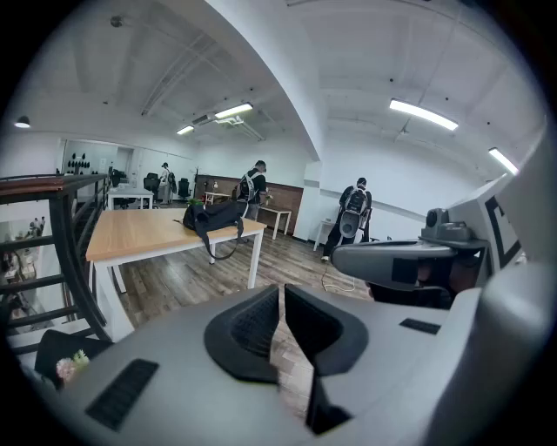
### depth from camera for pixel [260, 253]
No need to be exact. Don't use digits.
Two hundred twenty-seven centimetres.

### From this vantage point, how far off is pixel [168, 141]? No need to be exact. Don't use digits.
Four hundred four centimetres.

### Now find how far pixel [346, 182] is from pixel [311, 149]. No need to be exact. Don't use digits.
One hundred twenty-one centimetres.

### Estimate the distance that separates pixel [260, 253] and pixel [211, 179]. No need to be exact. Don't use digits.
Four hundred sixteen centimetres.

